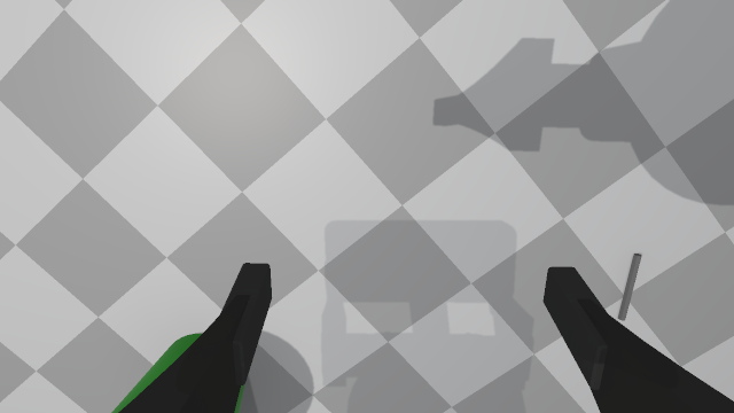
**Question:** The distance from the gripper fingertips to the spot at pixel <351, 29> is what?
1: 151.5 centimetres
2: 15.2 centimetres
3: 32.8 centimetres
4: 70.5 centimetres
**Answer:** 2

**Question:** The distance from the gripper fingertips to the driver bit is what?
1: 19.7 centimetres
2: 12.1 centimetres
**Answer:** 1

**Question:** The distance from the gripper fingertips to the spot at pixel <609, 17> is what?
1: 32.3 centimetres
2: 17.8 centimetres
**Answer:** 2

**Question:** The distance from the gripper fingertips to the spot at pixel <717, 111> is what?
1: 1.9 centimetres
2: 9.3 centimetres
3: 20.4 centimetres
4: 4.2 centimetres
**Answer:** 3

